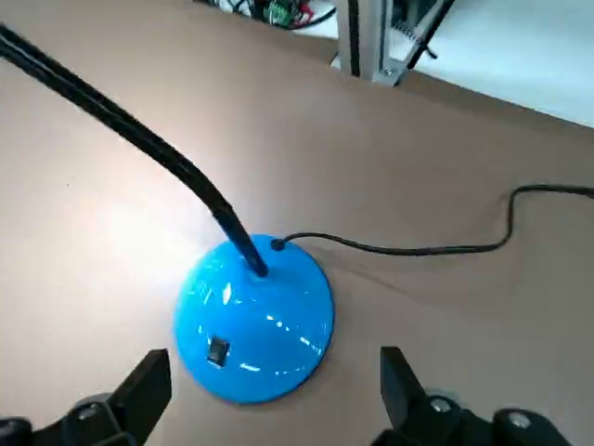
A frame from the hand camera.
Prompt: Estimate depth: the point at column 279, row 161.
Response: 36.5 cm.

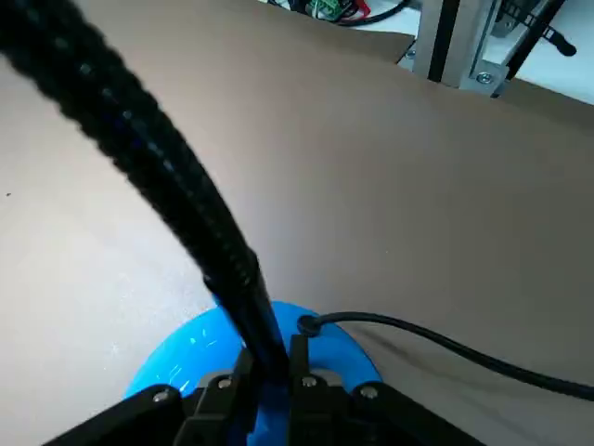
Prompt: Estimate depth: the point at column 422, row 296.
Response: 19.6 cm.

